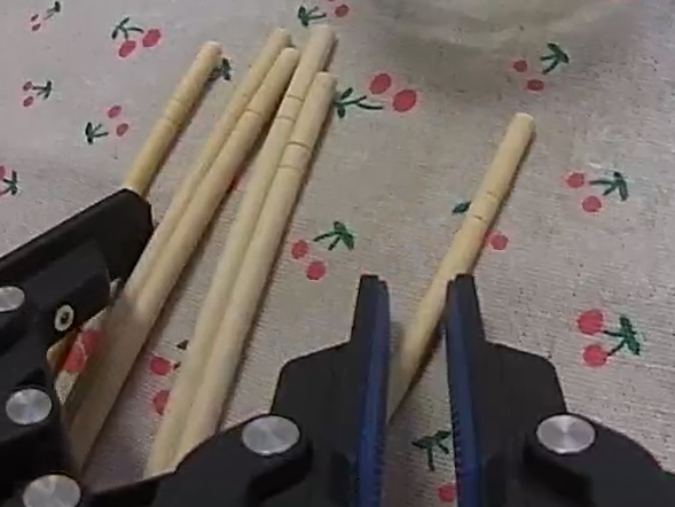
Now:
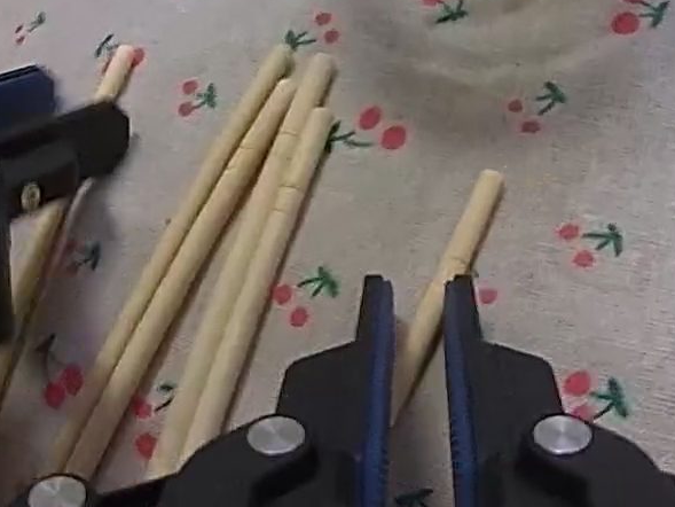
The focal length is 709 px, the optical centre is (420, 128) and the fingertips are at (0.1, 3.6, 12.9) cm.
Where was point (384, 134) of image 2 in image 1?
[395, 97]
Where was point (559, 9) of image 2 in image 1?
out of view
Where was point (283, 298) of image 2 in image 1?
[299, 253]
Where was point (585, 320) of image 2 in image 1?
[595, 260]
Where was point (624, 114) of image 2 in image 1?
[623, 69]
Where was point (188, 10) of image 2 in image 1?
out of view
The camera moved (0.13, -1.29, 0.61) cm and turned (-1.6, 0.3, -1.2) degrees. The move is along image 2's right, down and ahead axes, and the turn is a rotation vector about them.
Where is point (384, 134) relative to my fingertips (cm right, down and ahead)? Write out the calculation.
Match in image 1: (395, 97)
Lens distortion: small
Corrected for the turn = (395, 97) rotated by (1.6, -0.3, 1.2) degrees = (392, 77)
Disparity in y = 77 - 134 = -57 px
Pixels from centre = 77 - 128 = -51 px
Depth = (focal length * move down - pixels from centre * move ahead) / disparity = (709 * (-1.29) - (-51) * 0.61) / (-57) = (-914.61 - (-31.11)) / (-57) = -883.5 / (-57) = 15.5 cm
Right of the camera = (x - centre x) * depth / focal length = (384 - 420) * 15.5 / 709 = -0.8 cm
Down from the camera = (y - centre y) * depth / focal length = (134 - 128) * 15.5 / 709 = 0.1 cm
From the fingertips = (right, down, depth) - fingertips = (-0.8, 0.1, 15.5) - (0.1, 3.6, 12.9) = (-0.9, -3.5, 2.6) cm
Between the fingers? no
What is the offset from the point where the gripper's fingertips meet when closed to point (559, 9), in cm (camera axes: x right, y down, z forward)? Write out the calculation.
Match in image 1: out of view, so can't triangulate
Depth ≈ 16.0 cm
Right of the camera = (x - centre x) * depth / focal length = (559 - 420) * 16.0 / 709 = 3.1 cm
Down from the camera = (y - centre y) * depth / focal length = (9 - 128) * 16.0 / 709 = -2.7 cm
From the fingertips = (right, down, depth) - fingertips = (3.1, -2.7, 16.0) - (0.1, 3.6, 12.9) = (3.0, -6.3, 3.1) cm
Between the fingers? no
